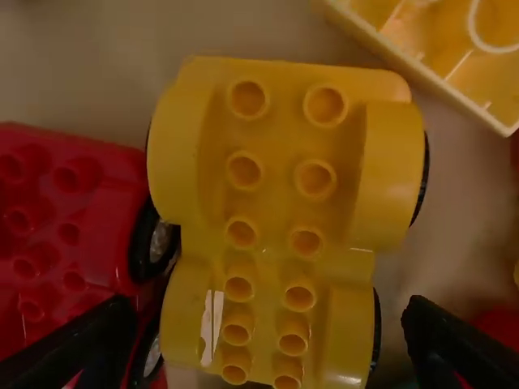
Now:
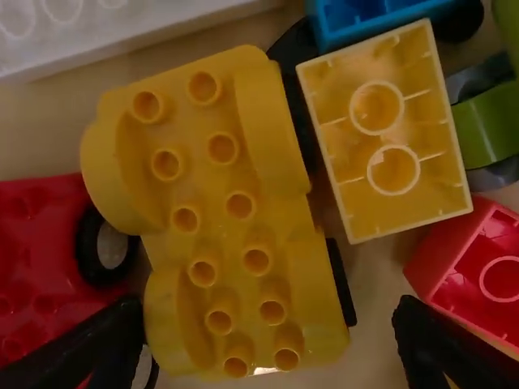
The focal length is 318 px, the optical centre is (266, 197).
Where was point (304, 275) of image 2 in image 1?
moved
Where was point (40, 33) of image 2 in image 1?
out of view
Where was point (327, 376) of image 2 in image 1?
[464, 266]
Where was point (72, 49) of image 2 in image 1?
out of view
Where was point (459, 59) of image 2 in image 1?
out of view
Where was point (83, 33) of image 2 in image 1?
out of view
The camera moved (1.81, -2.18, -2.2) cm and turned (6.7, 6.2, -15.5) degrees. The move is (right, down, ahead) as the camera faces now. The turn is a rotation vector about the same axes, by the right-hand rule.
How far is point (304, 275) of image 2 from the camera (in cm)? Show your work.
In image 1: it moved, so can't triangulate
Depth by eye ~ 8.3 cm
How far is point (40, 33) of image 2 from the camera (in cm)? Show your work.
In image 1: out of view, so can't triangulate
Depth by eye ~ 9.6 cm
